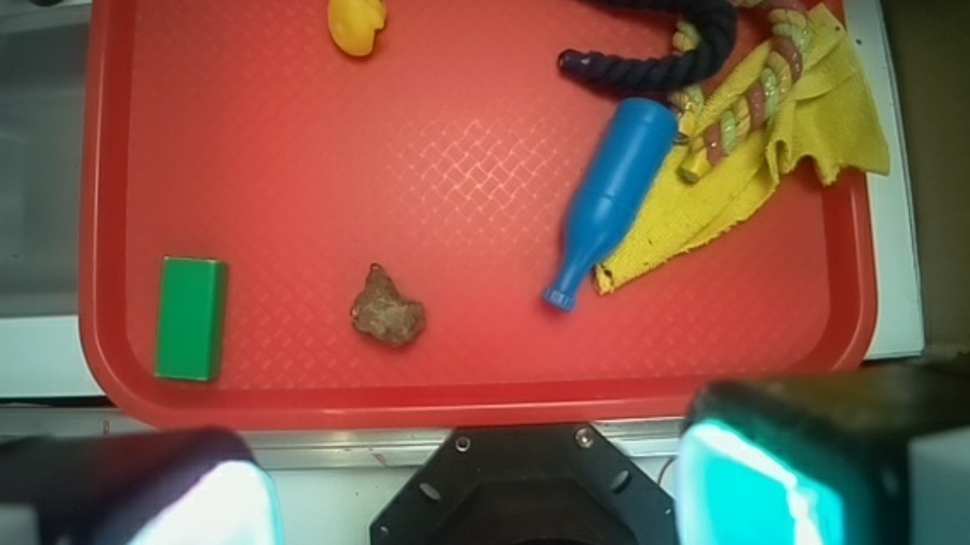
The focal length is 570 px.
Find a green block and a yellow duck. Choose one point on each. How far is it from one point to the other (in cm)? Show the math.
Green block: pixel (190, 316), depth ≈ 27.7 cm
Yellow duck: pixel (354, 21), depth ≈ 28.1 cm
Gap across the image ≈ 17.0 cm
Depth gap = 28.1 - 27.7 = 0.4 cm
Total distance = √(gap across the image² + depth gap²) = √(17.0² + 0.4²) = 17.0 cm
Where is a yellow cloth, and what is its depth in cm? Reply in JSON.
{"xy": [765, 154], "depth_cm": 29.2}
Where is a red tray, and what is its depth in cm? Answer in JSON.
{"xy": [268, 154], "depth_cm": 29.7}
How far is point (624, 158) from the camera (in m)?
0.278
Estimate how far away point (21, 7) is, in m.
0.304
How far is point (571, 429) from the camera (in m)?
0.266
